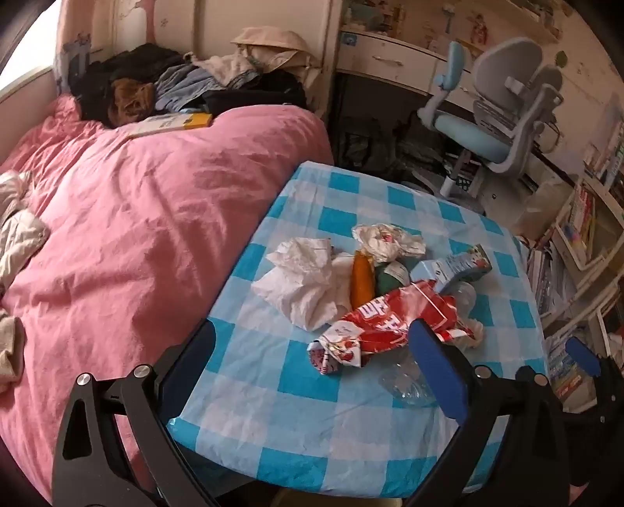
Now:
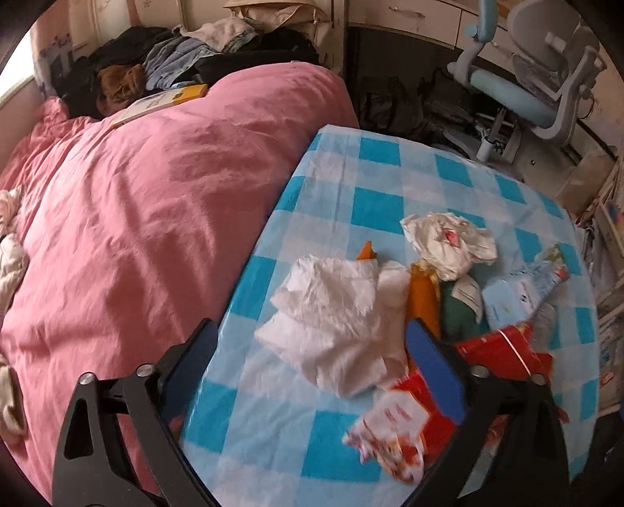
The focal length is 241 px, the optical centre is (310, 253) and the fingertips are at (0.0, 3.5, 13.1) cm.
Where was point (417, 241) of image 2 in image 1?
[361, 239]
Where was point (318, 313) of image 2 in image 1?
[294, 263]
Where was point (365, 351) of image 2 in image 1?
[322, 295]
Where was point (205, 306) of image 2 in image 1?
[216, 271]
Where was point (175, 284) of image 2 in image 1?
[197, 253]
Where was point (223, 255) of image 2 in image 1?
[231, 240]
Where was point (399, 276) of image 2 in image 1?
[348, 259]
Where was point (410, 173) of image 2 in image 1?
[365, 199]
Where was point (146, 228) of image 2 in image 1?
[177, 215]
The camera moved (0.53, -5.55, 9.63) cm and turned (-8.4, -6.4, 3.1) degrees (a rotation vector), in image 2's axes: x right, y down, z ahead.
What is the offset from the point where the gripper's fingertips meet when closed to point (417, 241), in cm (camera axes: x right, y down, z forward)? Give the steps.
In image 1: (361, 239)
Lens distortion: small
With the camera's turn undone = (361, 239) rotated by (8.4, 6.4, -3.1) degrees = (389, 198)
Disparity in y = 198 − 241 = -43 px
Pixels from centre = 198 − 253 = -55 px
Depth = (focal length × move down − pixels from centre × move ahead) ÷ disparity = (241 × (-5.55) − (-55) × 9.63) ÷ (-43) = (-1337.55 − (-529.65)) ÷ (-43) = -807.9 ÷ (-43) = 18.8 cm
Right of the camera ≈ 9.0 cm
Down from the camera ≈ -1.0 cm
Offset = (right, down, depth) − fingertips = (9.0, -1.0, 18.8) − (0.0, 3.5, 13.1) = (9.0, -4.5, 5.7) cm
Between the fingers? no
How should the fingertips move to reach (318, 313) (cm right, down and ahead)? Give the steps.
In image 1: (294, 263)
Lens distortion: small
With the camera's turn undone = (294, 263) rotated by (8.4, 6.4, -3.1) degrees = (321, 228)
Disparity in y = 228 − 313 = -85 px
Pixels from centre = 228 − 253 = -25 px
Depth = (focal length × move down − pixels from centre × move ahead) ÷ disparity = (241 × (-5.55) − (-25) × 9.63) ÷ (-85) = (-1337.55 − (-240.75)) ÷ (-85) = -1096.8 ÷ (-85) = 12.9 cm
Right of the camera = (x − centre x) × depth ÷ focal length = (318 − 310) × 12.9 ÷ 241 = 0.4 cm
Down from the camera = (y − centre y) × depth ÷ focal length = (313 − 253) × 12.9 ÷ 241 = 3.2 cm
Offset = (right, down, depth) − fingertips = (0.4, 3.2, 12.9) − (0.0, 3.5, 13.1) = (0.4, -0.3, -0.2) cm
Between the fingers? yes
